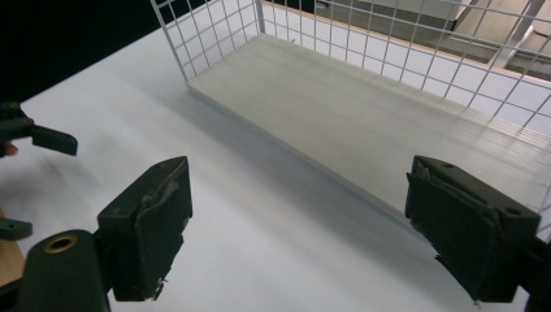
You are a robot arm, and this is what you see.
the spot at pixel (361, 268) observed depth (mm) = 227
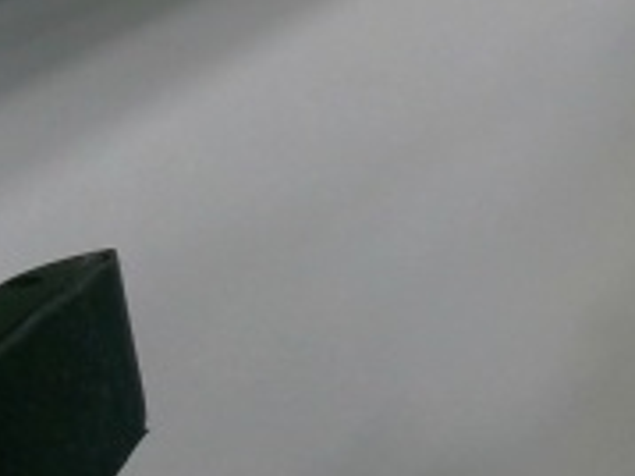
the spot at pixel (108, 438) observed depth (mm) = 94
